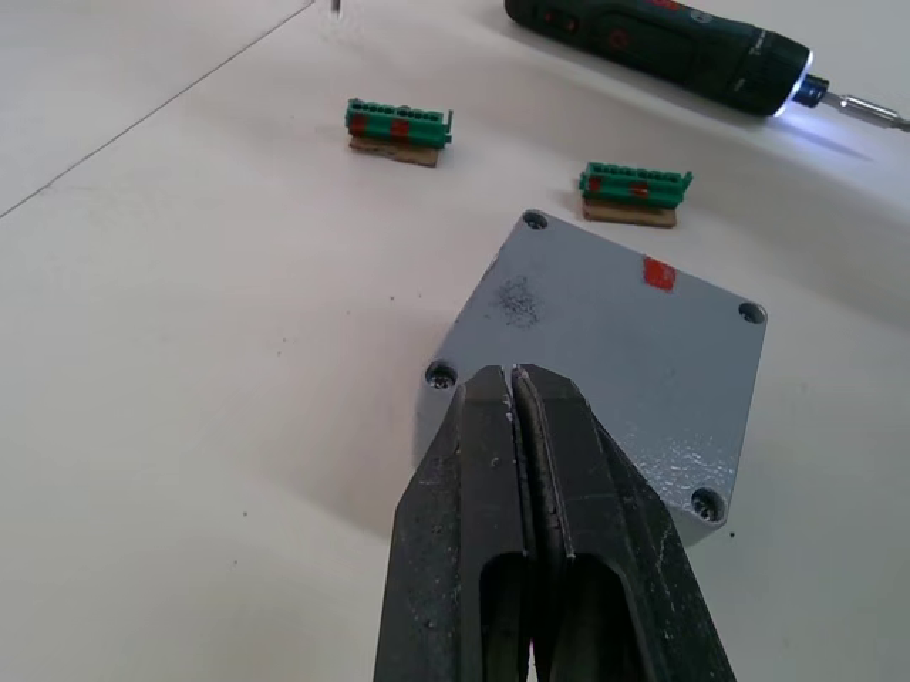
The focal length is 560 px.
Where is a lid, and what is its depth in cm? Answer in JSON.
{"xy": [606, 350], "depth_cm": 14.2}
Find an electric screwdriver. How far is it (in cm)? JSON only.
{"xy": [663, 56], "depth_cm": 29.4}
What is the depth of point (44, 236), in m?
0.211
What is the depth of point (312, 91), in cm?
28.0
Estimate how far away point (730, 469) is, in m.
0.126
